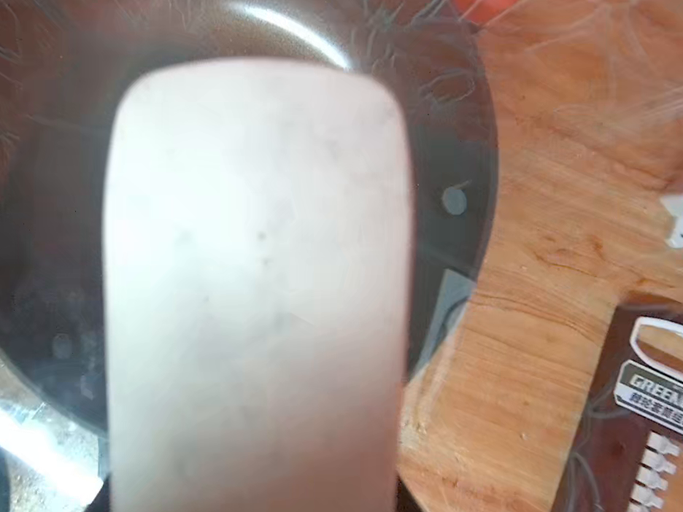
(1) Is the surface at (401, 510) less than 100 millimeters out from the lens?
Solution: yes
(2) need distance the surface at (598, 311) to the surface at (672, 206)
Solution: around 92 millimeters
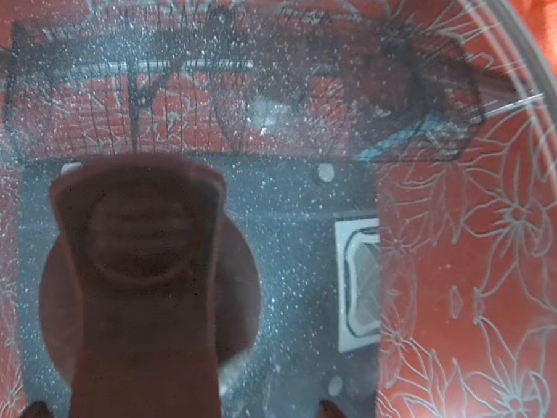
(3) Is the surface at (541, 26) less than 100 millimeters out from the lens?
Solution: no
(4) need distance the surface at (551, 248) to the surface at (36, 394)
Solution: around 223 millimeters
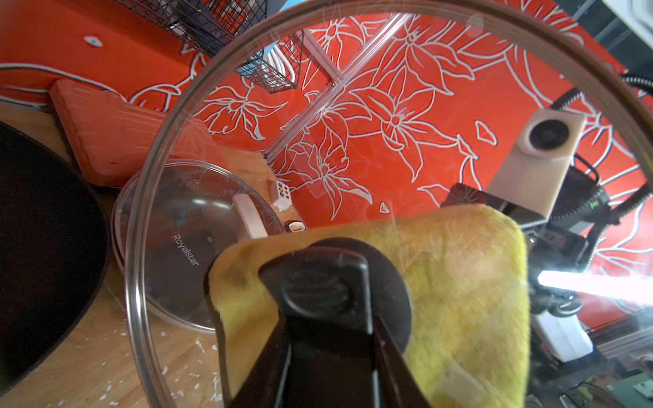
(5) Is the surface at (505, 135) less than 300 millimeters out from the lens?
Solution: no
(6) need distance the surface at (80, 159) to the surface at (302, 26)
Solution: around 422 millimeters
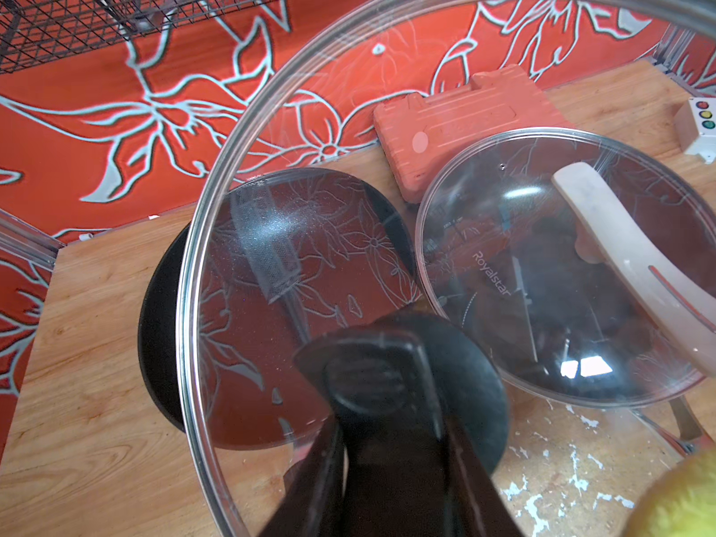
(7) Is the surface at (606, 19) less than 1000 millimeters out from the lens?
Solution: yes
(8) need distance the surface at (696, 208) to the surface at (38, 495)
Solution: around 804 millimeters
